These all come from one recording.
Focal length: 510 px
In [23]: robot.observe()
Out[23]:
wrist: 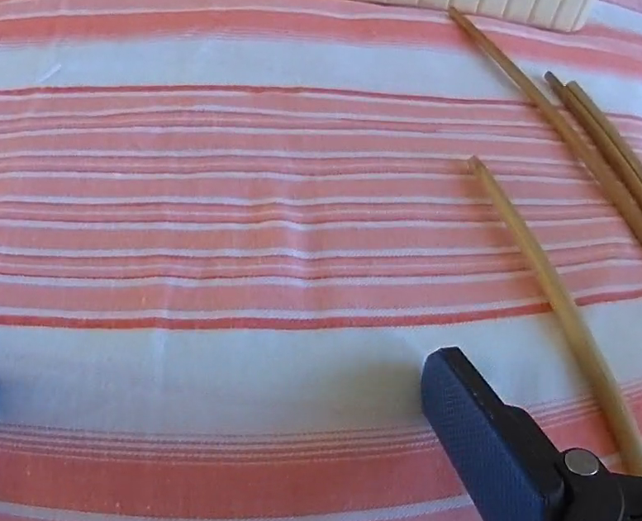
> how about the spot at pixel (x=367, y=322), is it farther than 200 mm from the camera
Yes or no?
No
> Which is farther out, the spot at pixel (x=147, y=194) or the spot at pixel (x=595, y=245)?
The spot at pixel (x=595, y=245) is further away.
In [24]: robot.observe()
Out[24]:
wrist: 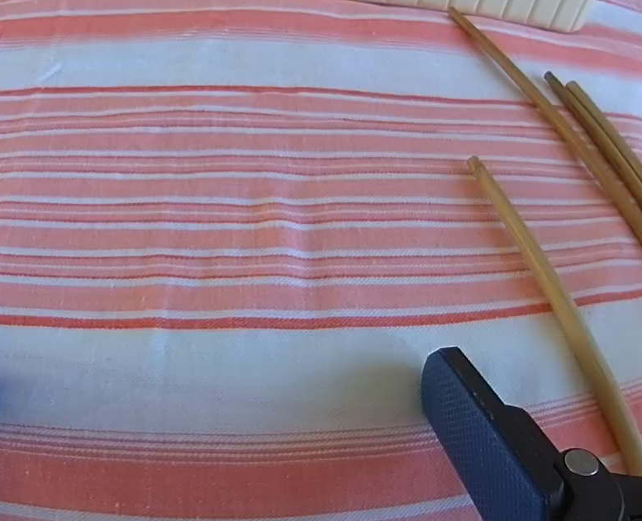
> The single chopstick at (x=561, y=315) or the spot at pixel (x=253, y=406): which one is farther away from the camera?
The single chopstick at (x=561, y=315) is deeper.
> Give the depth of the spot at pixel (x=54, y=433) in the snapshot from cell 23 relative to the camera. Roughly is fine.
Somewhere near 95 mm.
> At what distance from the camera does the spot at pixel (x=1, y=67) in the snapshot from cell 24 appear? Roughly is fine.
The depth is 144 mm.
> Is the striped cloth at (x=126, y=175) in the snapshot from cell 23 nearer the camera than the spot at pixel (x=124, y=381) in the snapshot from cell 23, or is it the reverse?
Looks like the spot at pixel (x=124, y=381) in the snapshot from cell 23.
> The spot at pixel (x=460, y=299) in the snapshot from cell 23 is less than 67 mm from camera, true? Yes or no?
No
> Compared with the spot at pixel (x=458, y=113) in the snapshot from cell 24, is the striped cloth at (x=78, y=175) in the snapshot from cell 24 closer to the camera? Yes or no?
Yes
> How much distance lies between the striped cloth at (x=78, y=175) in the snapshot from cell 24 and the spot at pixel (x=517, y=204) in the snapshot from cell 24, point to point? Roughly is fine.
I'd say 132 mm.
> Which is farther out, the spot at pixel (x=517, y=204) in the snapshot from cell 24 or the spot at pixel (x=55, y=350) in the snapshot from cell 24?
It's the spot at pixel (x=517, y=204) in the snapshot from cell 24.
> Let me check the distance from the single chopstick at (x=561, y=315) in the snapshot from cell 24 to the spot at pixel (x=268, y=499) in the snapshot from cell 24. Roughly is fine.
Around 91 mm.
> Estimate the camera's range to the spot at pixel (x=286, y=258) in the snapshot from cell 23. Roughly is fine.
Maybe 128 mm.
